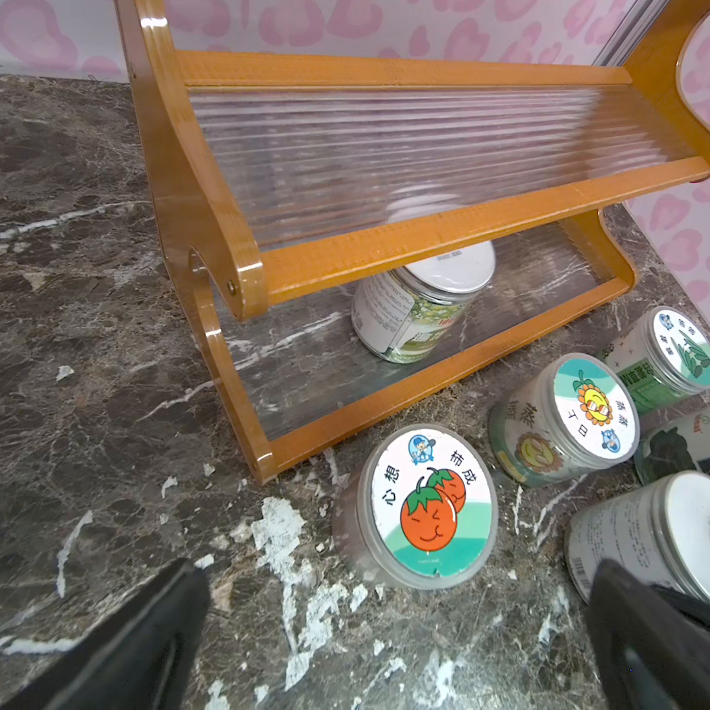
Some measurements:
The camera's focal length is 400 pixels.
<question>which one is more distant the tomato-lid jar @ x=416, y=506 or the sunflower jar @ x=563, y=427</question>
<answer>The sunflower jar.</answer>
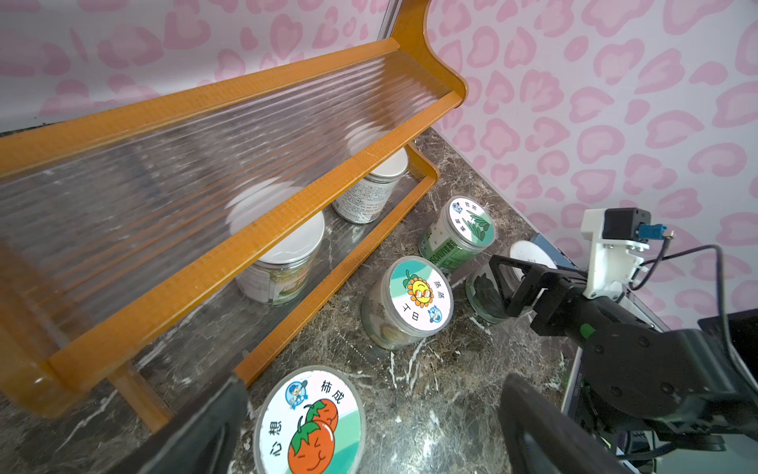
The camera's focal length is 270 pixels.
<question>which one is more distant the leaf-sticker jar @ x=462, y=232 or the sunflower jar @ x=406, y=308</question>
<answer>The leaf-sticker jar.</answer>
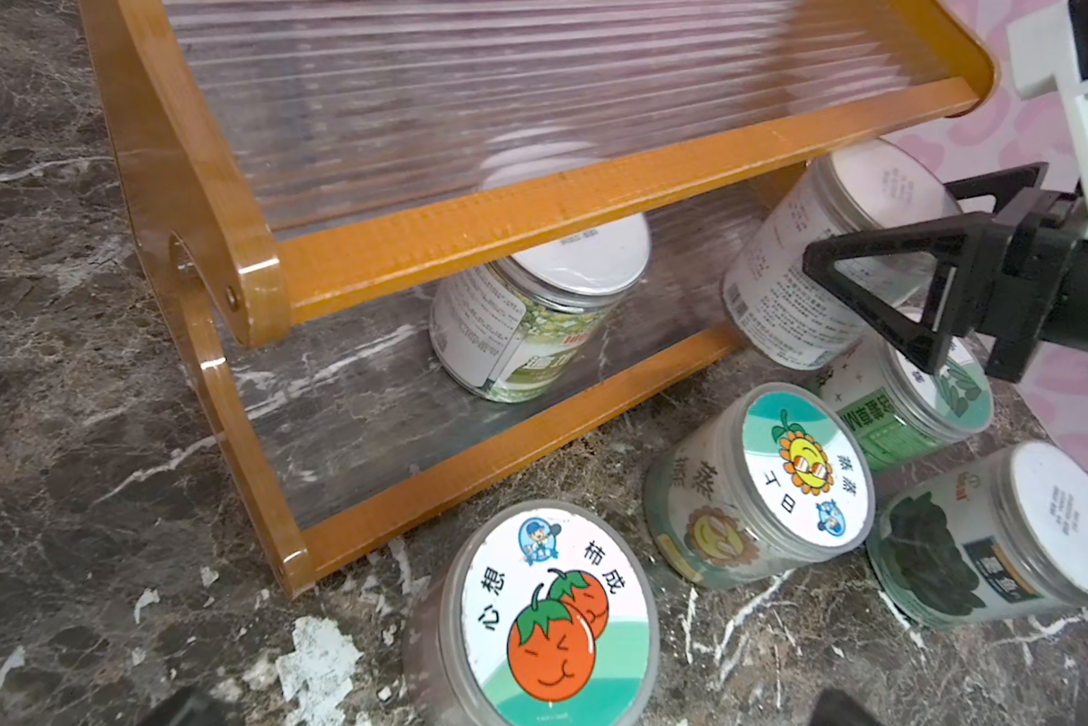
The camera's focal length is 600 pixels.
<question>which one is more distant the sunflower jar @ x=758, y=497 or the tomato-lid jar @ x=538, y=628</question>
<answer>The sunflower jar.</answer>
